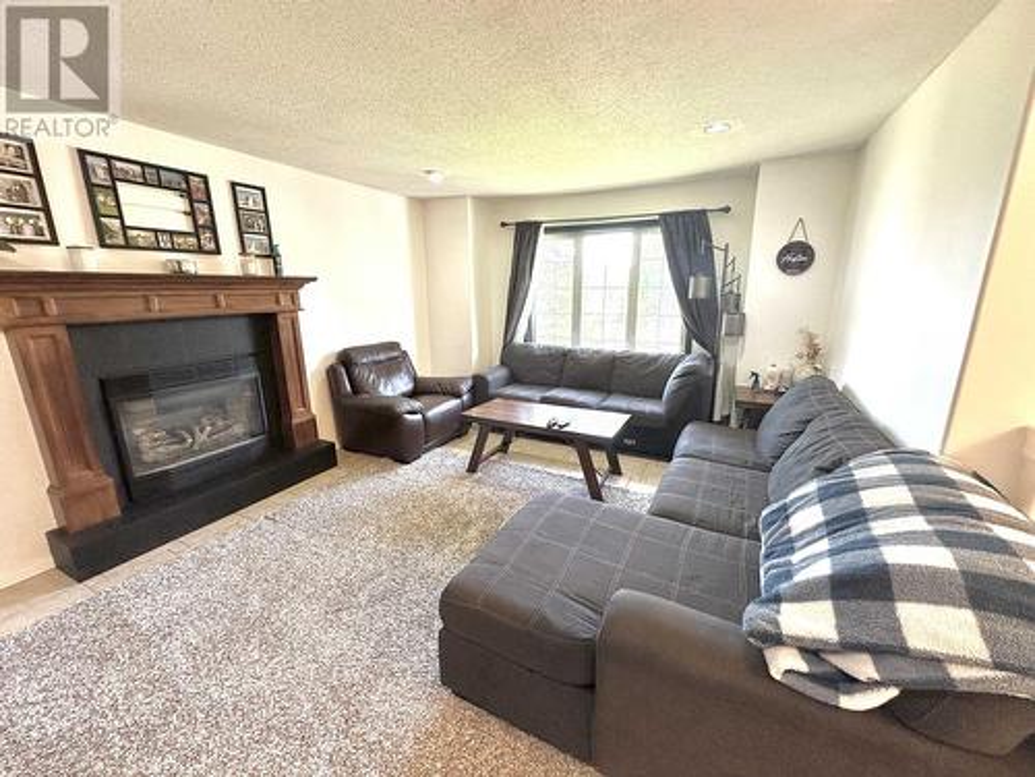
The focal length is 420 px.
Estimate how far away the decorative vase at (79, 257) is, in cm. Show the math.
Edge pixels: (66, 257), (96, 257)
Actual size ≈ 15.3 cm
Size in pixels = 96 - 66 = 30 px
Distance from the camera = focal length * actual size / size in pixels = 420 * 15.3 / 30 = 214.2 cm
